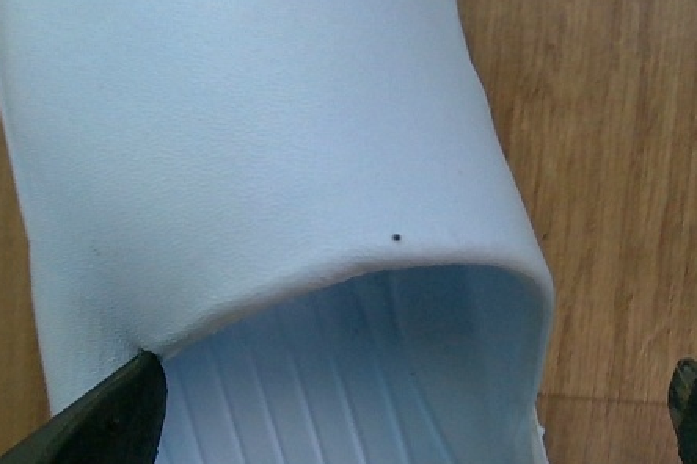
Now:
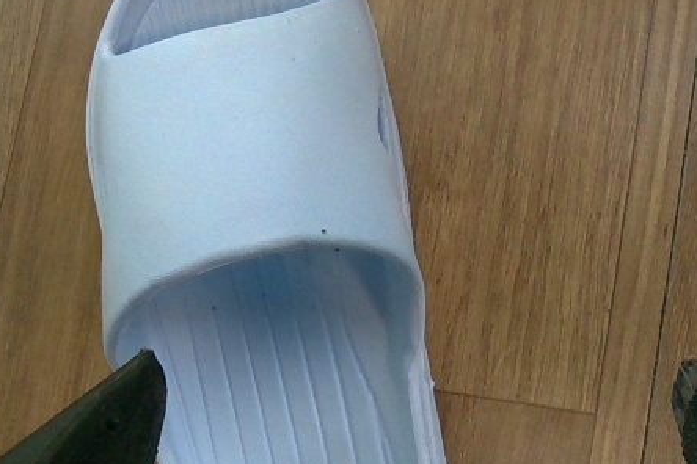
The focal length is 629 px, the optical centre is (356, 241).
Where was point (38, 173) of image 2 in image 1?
out of view
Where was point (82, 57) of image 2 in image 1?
out of view
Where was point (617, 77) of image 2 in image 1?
out of view
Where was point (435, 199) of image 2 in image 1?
[533, 114]
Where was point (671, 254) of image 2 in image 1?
out of view
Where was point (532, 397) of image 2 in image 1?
hidden
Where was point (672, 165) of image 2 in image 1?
out of view
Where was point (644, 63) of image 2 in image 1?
out of view
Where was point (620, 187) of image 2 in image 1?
out of view
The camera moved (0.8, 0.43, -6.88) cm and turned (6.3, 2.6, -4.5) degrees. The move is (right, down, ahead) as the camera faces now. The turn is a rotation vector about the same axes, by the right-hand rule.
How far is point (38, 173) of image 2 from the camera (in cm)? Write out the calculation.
Match in image 1: out of view, so can't triangulate
Estimated depth ≈ 21.5 cm
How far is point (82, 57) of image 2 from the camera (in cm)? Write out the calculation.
Match in image 1: out of view, so can't triangulate
Estimated depth ≈ 21.8 cm
